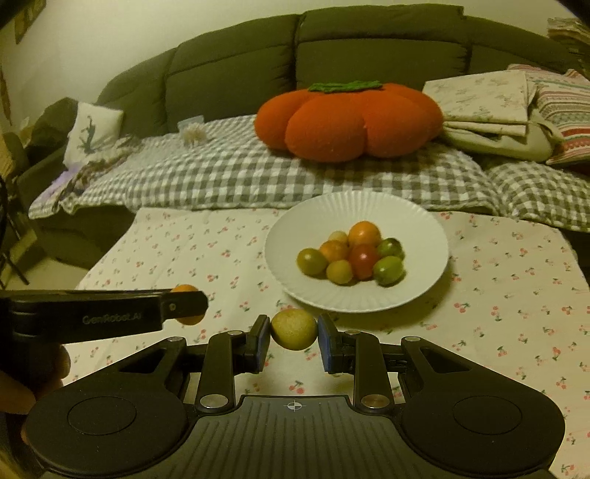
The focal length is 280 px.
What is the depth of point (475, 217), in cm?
33.0
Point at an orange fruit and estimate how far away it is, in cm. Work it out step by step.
Pixel: (363, 233)
Edges: (348, 233), (380, 234)
Span in pixels = sqrt((380 - 348)^2 + (234 - 233)^2) = 32 px
Actual span ≈ 3.7 cm
Depth = focal length * actual span / span in pixels = 280 * 3.7 / 32 = 32.4 cm
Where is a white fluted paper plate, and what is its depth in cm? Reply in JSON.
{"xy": [310, 221], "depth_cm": 36.1}
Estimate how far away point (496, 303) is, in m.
0.24
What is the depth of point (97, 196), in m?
0.60
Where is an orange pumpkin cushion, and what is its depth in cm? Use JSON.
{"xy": [388, 120], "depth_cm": 35.9}
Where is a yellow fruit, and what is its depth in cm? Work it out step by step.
Pixel: (294, 328)
Edges: (294, 308), (294, 350)
Span in pixels = 350 - 308 = 42 px
Actual span ≈ 2.1 cm
Depth = focal length * actual span / span in pixels = 280 * 2.1 / 42 = 14.0 cm
